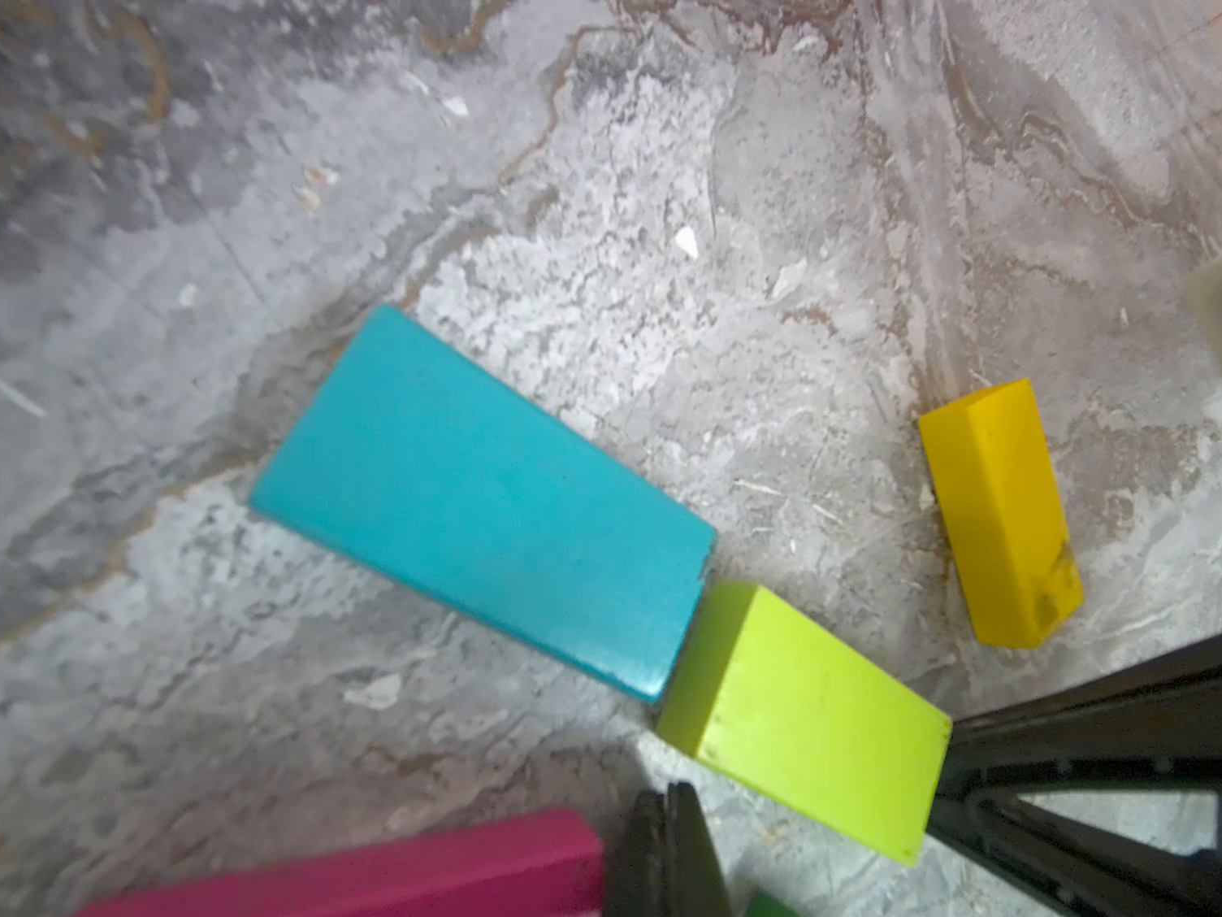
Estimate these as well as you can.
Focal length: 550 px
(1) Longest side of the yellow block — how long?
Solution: Approx. 60 mm.
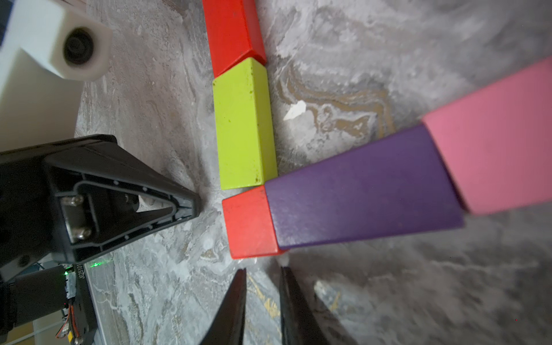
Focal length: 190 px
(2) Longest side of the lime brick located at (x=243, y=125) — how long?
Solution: Approx. 59 mm.
